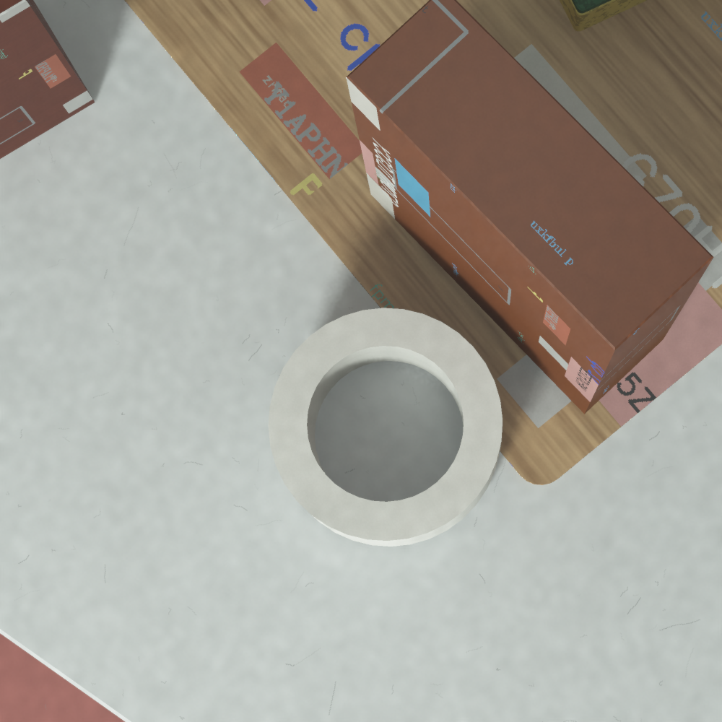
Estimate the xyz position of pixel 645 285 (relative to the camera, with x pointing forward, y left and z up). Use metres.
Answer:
(0.771, -0.114, 0.030)

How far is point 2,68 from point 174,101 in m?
0.126

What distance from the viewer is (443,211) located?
0.850 metres

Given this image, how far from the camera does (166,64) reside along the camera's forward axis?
101.3cm

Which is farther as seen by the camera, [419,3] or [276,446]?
[419,3]

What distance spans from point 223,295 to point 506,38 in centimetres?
20.0

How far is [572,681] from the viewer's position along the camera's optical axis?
952 mm

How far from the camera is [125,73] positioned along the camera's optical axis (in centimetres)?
101.3

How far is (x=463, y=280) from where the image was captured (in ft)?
3.140

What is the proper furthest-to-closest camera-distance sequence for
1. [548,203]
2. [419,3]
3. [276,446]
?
[419,3] > [276,446] > [548,203]

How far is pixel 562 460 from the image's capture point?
96.7 cm

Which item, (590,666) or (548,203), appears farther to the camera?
(590,666)

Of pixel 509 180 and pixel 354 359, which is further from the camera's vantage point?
pixel 354 359

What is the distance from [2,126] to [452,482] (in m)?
0.291

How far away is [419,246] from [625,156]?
4.58 inches

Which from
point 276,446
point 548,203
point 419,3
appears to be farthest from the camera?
point 419,3

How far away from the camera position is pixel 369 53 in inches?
39.59

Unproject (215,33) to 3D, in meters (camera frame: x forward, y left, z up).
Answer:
(1.012, 0.077, 0.173)

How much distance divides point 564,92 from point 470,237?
184mm

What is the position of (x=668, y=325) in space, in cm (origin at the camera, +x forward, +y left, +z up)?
(90.7, -14.6, 1.7)

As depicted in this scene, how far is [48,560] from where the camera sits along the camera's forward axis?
97.6cm

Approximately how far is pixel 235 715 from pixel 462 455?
177 millimetres

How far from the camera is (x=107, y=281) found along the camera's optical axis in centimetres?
99.7
